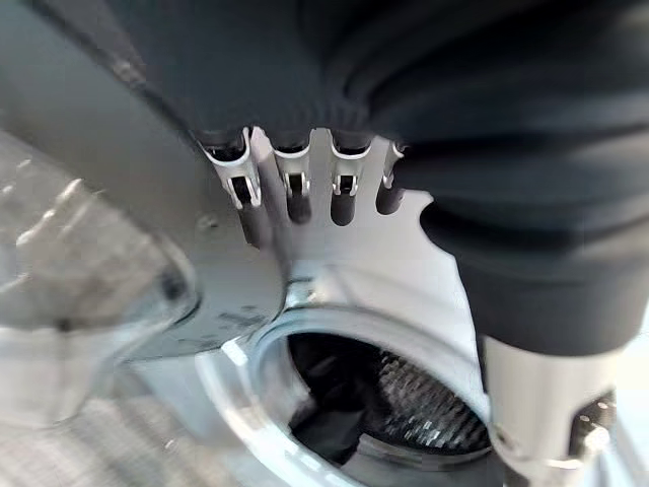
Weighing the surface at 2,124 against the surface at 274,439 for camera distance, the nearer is the surface at 2,124.
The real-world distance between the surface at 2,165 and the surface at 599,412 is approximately 234 millimetres.
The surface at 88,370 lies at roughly 234 millimetres from the camera.
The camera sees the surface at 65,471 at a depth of 468 millimetres.
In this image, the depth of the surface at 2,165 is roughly 133 millimetres.
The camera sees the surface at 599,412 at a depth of 89 millimetres.
